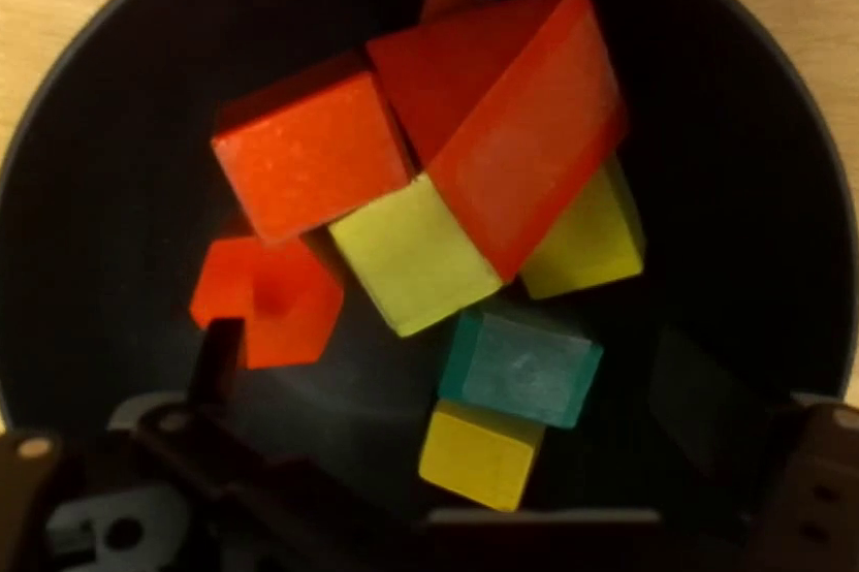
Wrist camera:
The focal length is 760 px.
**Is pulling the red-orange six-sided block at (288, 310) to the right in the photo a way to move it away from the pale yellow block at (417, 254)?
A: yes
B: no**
B

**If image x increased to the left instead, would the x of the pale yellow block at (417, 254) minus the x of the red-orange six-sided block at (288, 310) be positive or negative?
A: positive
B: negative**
B

